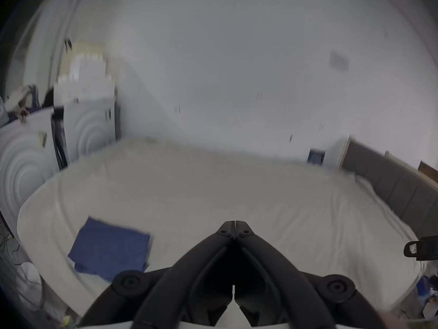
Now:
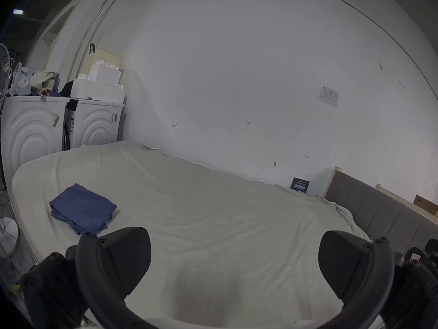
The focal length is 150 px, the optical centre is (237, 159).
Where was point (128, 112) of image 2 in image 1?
[122, 103]
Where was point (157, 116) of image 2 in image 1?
[156, 102]
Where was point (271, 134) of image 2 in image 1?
[285, 108]
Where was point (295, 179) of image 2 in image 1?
[311, 151]
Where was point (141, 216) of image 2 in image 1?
[181, 236]
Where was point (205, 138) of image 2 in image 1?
[214, 118]
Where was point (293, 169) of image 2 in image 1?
[309, 142]
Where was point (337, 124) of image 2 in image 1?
[349, 94]
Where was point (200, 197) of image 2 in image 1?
[232, 190]
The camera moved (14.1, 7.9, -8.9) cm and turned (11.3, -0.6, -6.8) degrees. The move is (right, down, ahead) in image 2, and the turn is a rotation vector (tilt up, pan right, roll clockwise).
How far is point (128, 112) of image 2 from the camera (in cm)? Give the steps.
In image 1: (122, 103)
Lens distortion: too large to triangulate
Estimated depth ≈ 127.8 cm
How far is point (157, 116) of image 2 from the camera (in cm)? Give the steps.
In image 1: (156, 102)
Lens distortion: too large to triangulate
Estimated depth ≈ 127.7 cm
